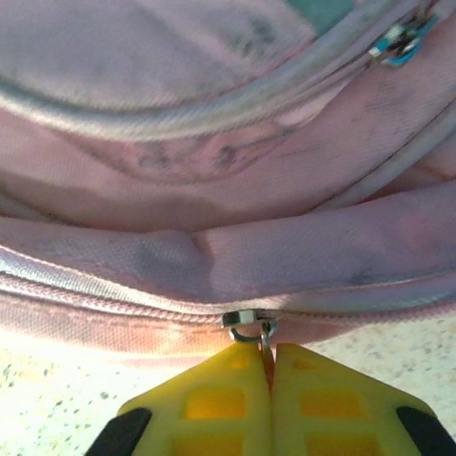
Measured at the fingertips, my distance to the bag seen at x=339, y=195 is 5.9cm.
